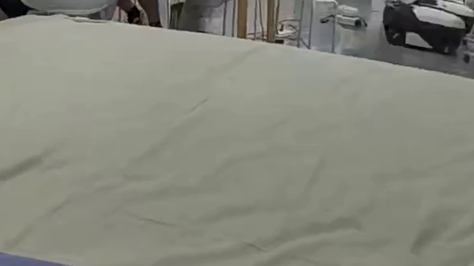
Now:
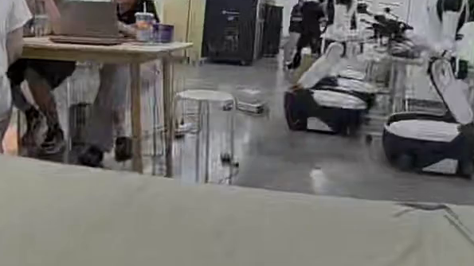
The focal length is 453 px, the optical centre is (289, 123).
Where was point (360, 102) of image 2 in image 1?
[460, 22]
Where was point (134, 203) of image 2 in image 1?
[245, 62]
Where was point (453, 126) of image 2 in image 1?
out of view
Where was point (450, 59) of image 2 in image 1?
out of view
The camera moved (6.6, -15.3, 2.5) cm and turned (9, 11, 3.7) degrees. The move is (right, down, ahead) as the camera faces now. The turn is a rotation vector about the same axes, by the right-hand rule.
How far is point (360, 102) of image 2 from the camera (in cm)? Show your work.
In image 1: (460, 22)
Lens distortion: too large to triangulate
Estimated depth ≈ 383.2 cm
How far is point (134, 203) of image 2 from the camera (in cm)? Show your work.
In image 1: (245, 62)
Lens distortion: too large to triangulate
Estimated depth ≈ 96.4 cm
